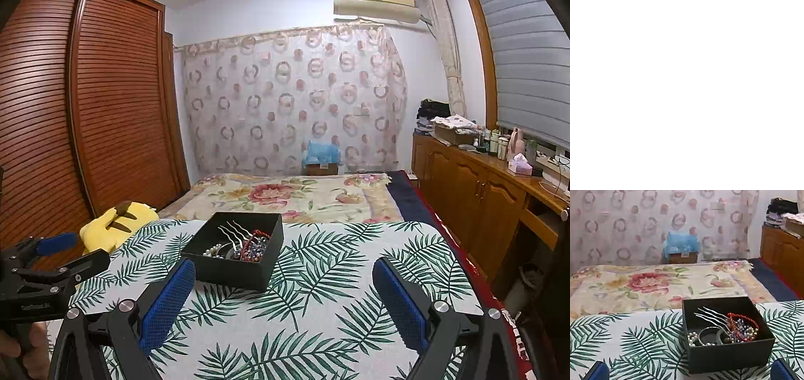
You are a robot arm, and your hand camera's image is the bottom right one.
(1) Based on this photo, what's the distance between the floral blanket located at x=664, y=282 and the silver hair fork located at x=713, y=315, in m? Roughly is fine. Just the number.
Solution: 0.93
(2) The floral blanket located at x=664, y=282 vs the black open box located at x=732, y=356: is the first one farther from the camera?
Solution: Yes.
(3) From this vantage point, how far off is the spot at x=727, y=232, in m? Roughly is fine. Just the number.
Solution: 2.18
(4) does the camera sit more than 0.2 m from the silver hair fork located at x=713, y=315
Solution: Yes.
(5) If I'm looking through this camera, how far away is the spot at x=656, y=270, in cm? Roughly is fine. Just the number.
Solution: 142
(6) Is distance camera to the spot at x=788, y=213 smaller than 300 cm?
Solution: Yes.
